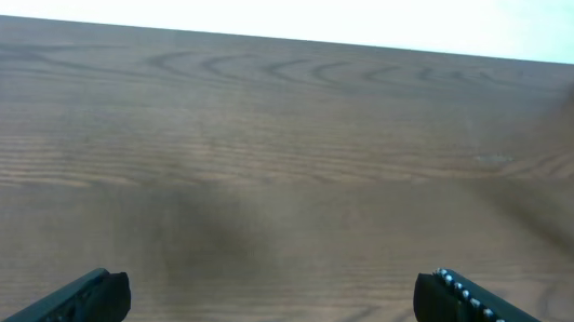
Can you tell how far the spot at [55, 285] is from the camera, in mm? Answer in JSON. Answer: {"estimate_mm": 356}
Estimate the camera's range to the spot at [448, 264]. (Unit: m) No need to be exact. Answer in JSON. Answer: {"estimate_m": 0.48}
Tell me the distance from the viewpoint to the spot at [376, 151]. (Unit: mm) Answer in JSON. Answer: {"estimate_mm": 579}
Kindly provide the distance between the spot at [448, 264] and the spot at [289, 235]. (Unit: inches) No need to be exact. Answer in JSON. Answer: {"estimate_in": 9}
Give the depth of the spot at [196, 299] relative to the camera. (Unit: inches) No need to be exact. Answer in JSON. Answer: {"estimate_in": 15}
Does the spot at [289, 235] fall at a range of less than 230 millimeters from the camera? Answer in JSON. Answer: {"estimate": false}
